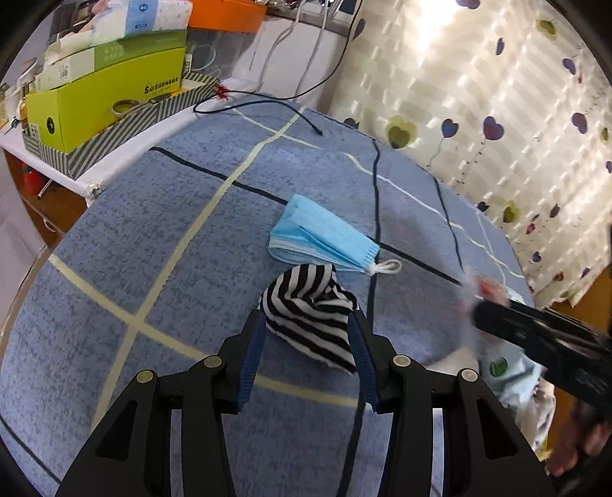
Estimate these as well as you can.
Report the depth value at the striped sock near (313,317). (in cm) Approximately 13.9 cm.
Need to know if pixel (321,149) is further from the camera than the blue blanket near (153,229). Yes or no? Yes.
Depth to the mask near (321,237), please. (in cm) Approximately 18.1 cm.
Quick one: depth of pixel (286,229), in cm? Approximately 18.4 cm.
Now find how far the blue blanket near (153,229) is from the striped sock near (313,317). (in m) Approximately 0.141 m.
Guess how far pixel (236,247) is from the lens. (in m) Approximately 0.180 m.
